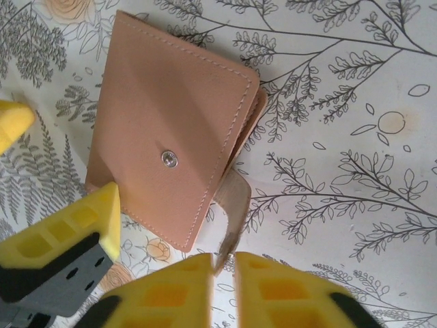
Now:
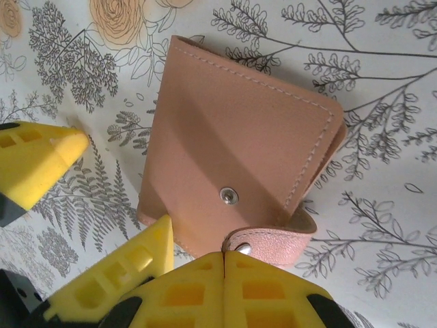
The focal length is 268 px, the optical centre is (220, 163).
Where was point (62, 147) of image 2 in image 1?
[5, 121]
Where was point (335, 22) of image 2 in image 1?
[256, 5]
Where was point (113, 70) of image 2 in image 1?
[61, 44]
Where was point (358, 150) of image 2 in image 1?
[277, 115]
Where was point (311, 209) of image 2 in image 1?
[243, 170]
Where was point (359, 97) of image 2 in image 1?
[276, 70]
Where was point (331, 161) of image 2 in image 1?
[256, 126]
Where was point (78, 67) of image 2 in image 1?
[25, 40]
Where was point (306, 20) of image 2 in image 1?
[233, 3]
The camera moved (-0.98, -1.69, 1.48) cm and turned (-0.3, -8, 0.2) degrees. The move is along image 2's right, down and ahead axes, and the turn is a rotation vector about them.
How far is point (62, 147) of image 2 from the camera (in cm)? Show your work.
Same point in image 1: (5, 121)
Lens distortion: small
With the camera's turn undone = (5, 121) rotated by (0.3, 8, -0.2) degrees = (60, 124)
Parallax in y = 124 - 147 = -23 px
Pixels from centre = 124 - 163 = -39 px
Depth = (focal length * move down - pixels from centre * move ahead) / parallax = (268 * (-1.69) - (-39) * 1.48) / (-23) = (-452.92 - (-57.72)) / (-23) = -395.2 / (-23) = 17.2 cm
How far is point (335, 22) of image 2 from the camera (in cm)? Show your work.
Same point in image 1: (256, 5)
Lens distortion: small
With the camera's turn undone = (256, 5) rotated by (0.3, 8, -0.2) degrees = (295, -2)
Parallax in x = 295 - 335 = -40 px
Pixels from centre = 295 - 220 = 75 px
Depth = (focal length * move right - pixels from centre * move ahead) / parallax = (268 * (-0.98) - 75 * 1.48) / (-40) = (-262.64 - 111) / (-40) = -373.64 / (-40) = 9.3 cm
